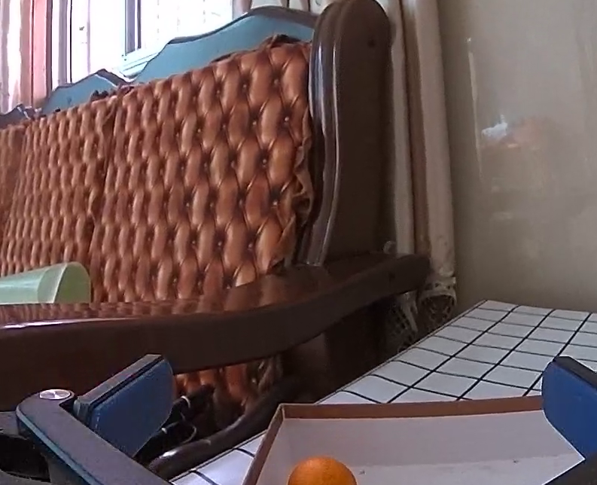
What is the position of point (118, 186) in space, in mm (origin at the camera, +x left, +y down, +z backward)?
(307, -93, -920)

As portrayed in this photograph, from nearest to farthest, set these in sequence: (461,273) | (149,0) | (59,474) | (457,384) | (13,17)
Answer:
1. (59,474)
2. (457,384)
3. (461,273)
4. (149,0)
5. (13,17)

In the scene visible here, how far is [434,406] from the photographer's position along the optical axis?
33.0cm

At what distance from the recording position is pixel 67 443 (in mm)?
80

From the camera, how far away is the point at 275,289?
0.545 meters

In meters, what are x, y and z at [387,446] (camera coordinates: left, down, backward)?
(-0.053, 0.128, -0.333)

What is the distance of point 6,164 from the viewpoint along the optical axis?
4.401ft

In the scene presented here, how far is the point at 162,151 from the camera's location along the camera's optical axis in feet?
2.741

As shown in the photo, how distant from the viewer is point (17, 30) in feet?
5.263

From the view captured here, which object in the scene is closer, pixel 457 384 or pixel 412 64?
pixel 457 384

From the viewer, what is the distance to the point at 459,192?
0.733 metres

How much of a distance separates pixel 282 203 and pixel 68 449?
584 mm

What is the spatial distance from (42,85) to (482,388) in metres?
1.776

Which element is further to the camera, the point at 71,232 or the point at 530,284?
the point at 71,232

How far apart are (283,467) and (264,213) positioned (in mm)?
391

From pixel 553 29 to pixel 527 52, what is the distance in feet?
0.151

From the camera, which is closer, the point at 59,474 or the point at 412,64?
the point at 59,474

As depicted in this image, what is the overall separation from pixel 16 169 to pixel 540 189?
3.974ft

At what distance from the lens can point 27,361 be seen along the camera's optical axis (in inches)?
12.43

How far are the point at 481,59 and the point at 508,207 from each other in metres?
0.199

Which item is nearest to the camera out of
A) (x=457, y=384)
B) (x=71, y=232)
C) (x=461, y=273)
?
(x=457, y=384)

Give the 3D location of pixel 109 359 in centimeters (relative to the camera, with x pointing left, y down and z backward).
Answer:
(13.0, 8.0, -36.4)

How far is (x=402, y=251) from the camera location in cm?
73.5
